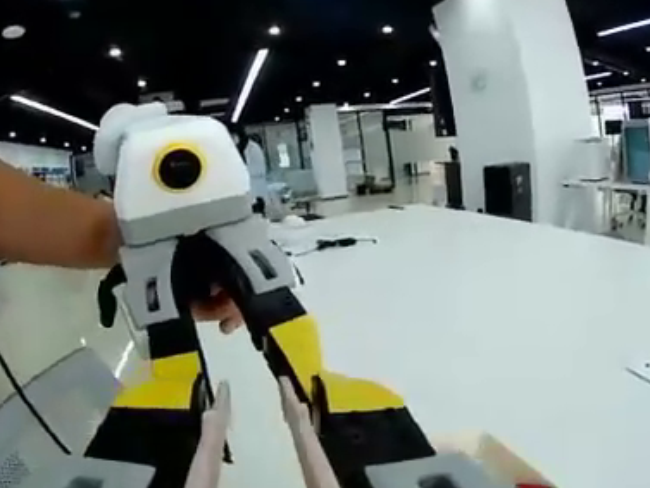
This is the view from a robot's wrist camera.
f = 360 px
Input: How far is the spot at (512, 0) to the spot at (254, 12)?
(a) 2.5 m
(b) 1.2 m
Output: a
Input: I'd like the distance from the camera to the spot at (525, 125).
(a) 6.0 m
(b) 2.5 m
(c) 3.8 m
Output: b
Input: What depth would a depth sensor at the camera report for the spot at (512, 0)?
(a) 2.2 m
(b) 3.5 m
(c) 1.4 m
Output: a
Input: Checking: how far is the spot at (333, 304) from the spot at (368, 252)?
(a) 0.4 m
(b) 0.2 m
Output: a
Input: I'd like the distance from the camera to the spot at (399, 80).
(a) 2.7 m
(b) 3.8 m
(c) 5.3 m
Output: c
Input: Find the depth of the spot at (333, 304).
(a) 1.1 m
(b) 0.8 m
Output: b
Input: Estimate how far from the lens the spot at (368, 252) is.
(a) 2.3 m
(b) 1.1 m
Output: b
